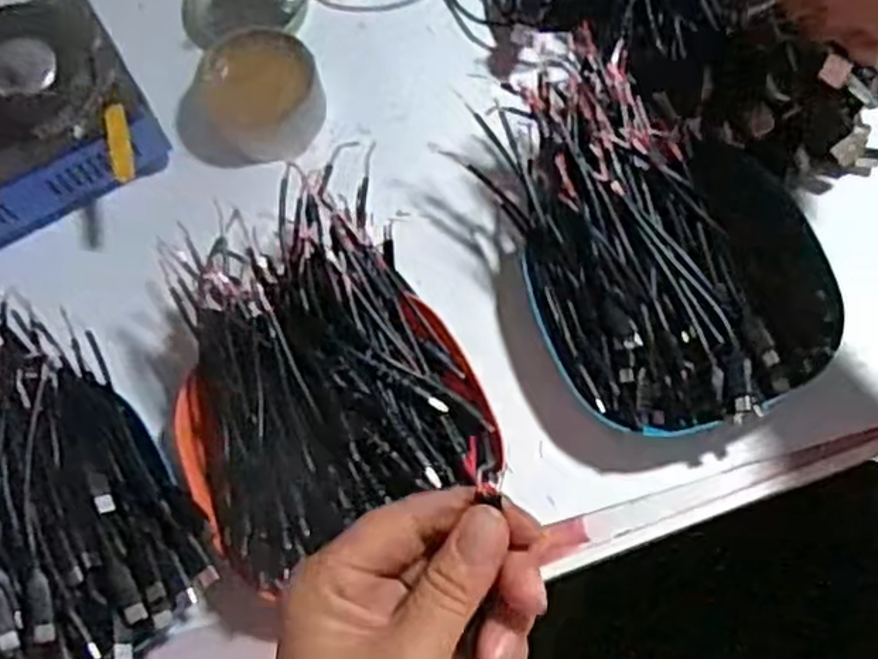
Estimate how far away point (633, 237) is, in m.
0.399
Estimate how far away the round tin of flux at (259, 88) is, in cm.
47.8
